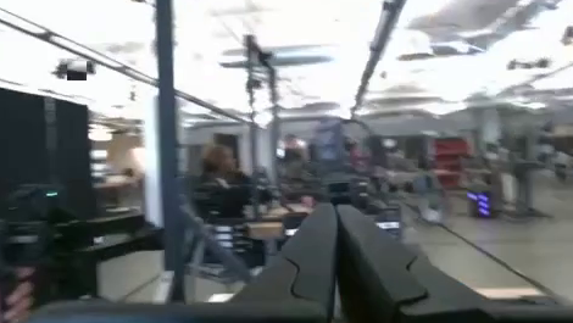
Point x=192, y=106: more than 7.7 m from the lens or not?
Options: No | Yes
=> No
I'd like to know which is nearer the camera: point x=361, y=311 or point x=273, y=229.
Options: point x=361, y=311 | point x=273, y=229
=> point x=361, y=311
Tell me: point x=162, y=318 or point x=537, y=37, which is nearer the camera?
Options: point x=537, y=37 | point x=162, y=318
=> point x=162, y=318
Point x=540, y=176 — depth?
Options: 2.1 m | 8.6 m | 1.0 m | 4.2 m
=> 4.2 m
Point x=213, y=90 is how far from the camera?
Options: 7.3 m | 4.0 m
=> 4.0 m
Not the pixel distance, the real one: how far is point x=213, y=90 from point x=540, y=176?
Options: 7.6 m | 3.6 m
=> 3.6 m
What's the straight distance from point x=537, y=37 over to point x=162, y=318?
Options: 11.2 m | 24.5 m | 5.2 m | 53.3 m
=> 5.2 m
